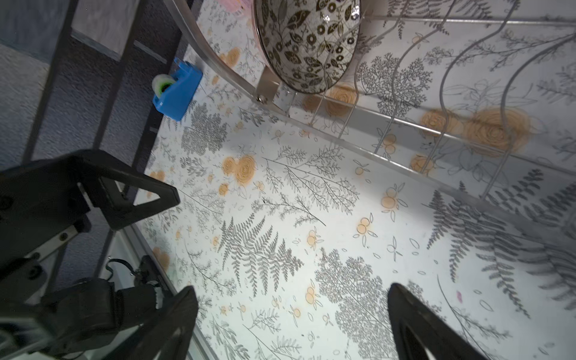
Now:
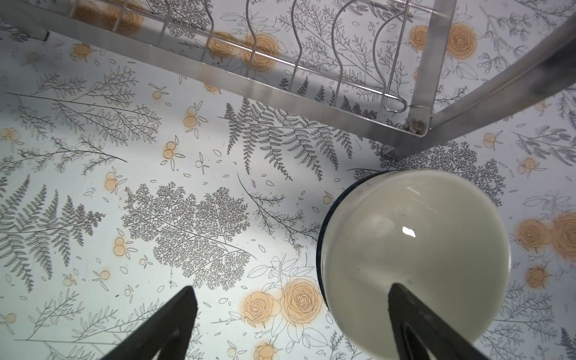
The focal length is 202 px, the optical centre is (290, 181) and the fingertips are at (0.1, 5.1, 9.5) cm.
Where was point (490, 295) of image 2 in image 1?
out of view
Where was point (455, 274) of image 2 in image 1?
out of view
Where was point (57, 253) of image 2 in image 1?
[271, 279]
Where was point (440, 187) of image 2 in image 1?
out of view
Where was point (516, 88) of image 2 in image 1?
out of view
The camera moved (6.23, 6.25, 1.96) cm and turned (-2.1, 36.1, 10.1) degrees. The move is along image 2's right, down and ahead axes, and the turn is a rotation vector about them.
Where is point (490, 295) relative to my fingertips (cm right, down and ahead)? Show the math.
Match in image 1: out of view, so can't triangulate
Estimated depth ~ 12.1 cm
Right of the camera ~ 12.0 cm
Down from the camera ~ 6.4 cm
From the fingertips = (right, down, depth) - fingertips = (12.0, 6.4, 12.1) - (0.1, 5.1, 9.5) = (11.9, 1.3, 2.6) cm
If I closed now, would that point be between the fingertips? no
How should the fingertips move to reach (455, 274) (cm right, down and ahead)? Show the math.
Match in image 1: out of view, so can't triangulate
Estimated depth ~ 13.4 cm
Right of the camera ~ 11.0 cm
Down from the camera ~ 5.8 cm
From the fingertips = (right, down, depth) - fingertips = (11.0, 5.8, 13.4) - (0.1, 5.1, 9.5) = (10.9, 0.7, 3.9) cm
If I closed now, would that point be between the fingertips? no
